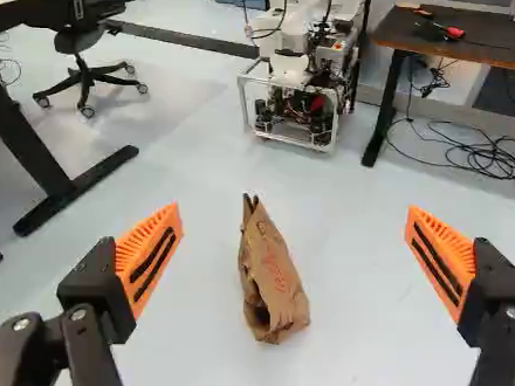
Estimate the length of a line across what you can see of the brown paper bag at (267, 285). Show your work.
Actual span ≈ 34.6 cm
Edges: (242, 222), (287, 336)
Span in pixels = √((287 − 242)² + (336 − 222)²) = 123 px
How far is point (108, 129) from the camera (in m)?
1.659
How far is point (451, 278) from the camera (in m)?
0.128
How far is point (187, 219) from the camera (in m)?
1.181
